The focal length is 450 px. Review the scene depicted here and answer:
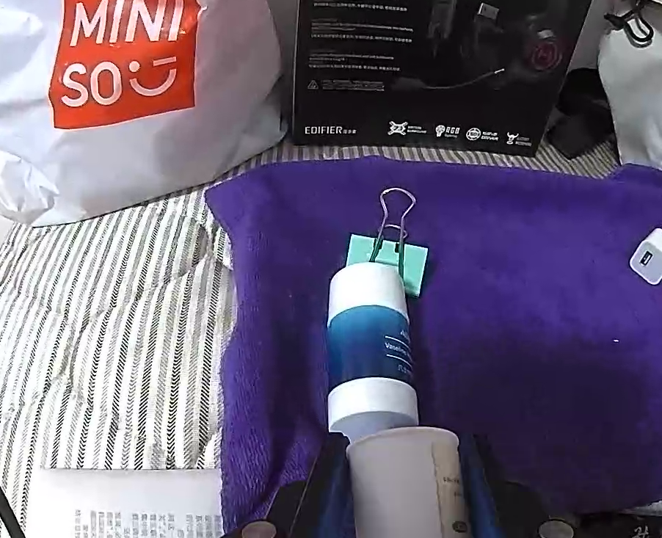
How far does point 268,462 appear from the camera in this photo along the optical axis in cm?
14.2

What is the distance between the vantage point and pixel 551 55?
0.291m

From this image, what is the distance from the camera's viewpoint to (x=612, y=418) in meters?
0.184

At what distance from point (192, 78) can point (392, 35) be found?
14.2cm

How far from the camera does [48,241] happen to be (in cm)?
27.7

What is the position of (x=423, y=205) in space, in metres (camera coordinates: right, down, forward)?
(0.057, -0.040, 0.274)

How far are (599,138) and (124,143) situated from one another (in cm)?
41.8

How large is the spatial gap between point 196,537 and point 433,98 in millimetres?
320

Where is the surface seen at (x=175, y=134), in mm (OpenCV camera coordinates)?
(-95, -82, 253)

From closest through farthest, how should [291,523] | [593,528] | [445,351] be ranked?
[291,523], [593,528], [445,351]

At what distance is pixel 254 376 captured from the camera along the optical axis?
0.168m

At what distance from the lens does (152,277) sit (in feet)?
0.835

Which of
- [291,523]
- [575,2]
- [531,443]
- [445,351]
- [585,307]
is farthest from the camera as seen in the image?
[575,2]

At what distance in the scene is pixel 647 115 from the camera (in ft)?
0.961

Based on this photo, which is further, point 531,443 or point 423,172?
point 423,172

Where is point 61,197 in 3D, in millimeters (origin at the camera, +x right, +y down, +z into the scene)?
(-185, -54, 266)

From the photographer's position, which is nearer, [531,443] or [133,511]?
[133,511]

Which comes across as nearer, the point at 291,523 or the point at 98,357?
the point at 291,523

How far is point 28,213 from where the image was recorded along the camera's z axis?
0.901ft

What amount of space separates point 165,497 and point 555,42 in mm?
378

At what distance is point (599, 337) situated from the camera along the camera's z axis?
220 millimetres

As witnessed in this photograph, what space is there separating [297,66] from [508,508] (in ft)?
0.989

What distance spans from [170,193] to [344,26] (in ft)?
0.540
